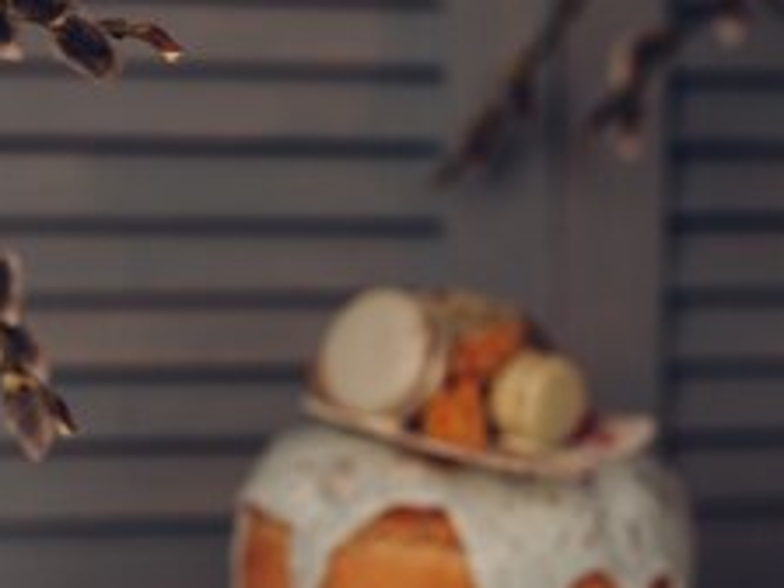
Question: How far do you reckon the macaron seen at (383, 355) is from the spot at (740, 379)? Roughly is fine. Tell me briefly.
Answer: Looks like 0.3 m.

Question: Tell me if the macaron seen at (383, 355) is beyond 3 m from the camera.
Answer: No

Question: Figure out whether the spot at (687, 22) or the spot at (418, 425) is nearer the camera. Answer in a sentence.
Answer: The spot at (418, 425) is the nearer one.

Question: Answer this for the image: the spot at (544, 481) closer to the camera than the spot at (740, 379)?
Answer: Yes

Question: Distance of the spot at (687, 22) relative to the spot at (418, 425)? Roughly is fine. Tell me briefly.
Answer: Roughly 0.3 m.

